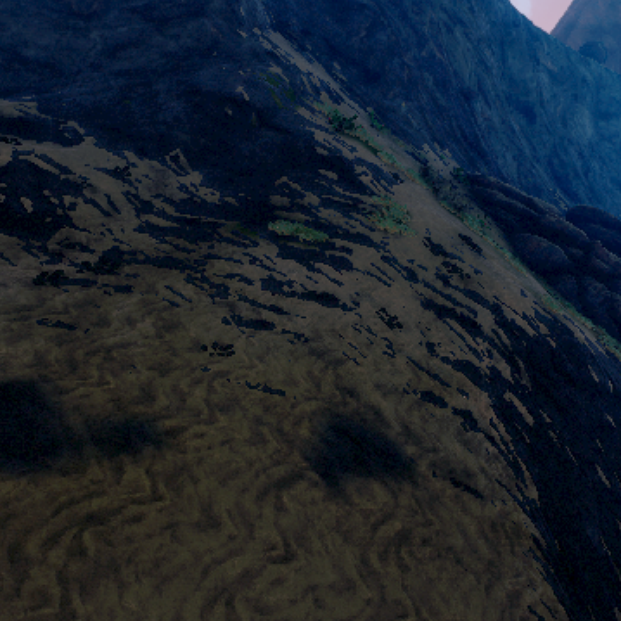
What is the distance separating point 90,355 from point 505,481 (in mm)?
6156

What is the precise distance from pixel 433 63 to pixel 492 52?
434 inches

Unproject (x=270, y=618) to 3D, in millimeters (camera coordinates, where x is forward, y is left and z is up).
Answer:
(4383, 333, -2589)

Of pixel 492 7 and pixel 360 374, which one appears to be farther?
pixel 492 7

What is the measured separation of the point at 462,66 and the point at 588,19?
49.0 m

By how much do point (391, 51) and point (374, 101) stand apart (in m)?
5.46

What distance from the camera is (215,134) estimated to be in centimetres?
1664

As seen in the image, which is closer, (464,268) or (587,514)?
(587,514)

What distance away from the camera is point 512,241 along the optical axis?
2259cm

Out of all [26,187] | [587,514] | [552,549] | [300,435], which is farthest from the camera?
[26,187]

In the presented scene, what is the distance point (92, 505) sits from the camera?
15.8 feet

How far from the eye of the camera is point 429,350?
994 cm

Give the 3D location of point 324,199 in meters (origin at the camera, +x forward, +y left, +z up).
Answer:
(14.63, -0.36, 2.76)

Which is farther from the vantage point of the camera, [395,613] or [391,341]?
[391,341]

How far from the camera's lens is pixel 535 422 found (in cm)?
1042

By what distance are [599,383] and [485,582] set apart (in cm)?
960

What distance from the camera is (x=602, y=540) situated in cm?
947

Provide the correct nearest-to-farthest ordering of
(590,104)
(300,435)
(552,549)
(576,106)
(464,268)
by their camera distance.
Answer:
1. (300,435)
2. (552,549)
3. (464,268)
4. (576,106)
5. (590,104)

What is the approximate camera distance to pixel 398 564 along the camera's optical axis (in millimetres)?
5494

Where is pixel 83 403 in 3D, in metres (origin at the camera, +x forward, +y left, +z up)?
(6.16, 2.55, -1.07)

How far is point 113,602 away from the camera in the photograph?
13.2 ft

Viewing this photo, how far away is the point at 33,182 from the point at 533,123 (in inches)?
1692

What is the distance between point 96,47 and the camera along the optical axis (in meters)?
20.4
